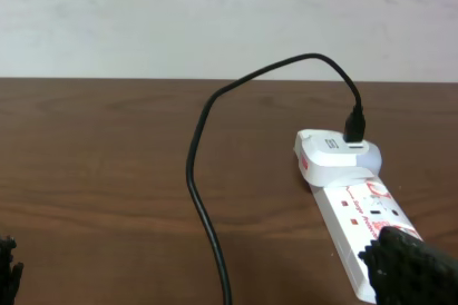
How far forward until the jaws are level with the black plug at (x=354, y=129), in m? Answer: Roughly 0.240 m.
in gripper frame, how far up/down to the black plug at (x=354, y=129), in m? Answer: 0.065 m down.
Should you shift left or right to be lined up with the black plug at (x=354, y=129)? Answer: Right.
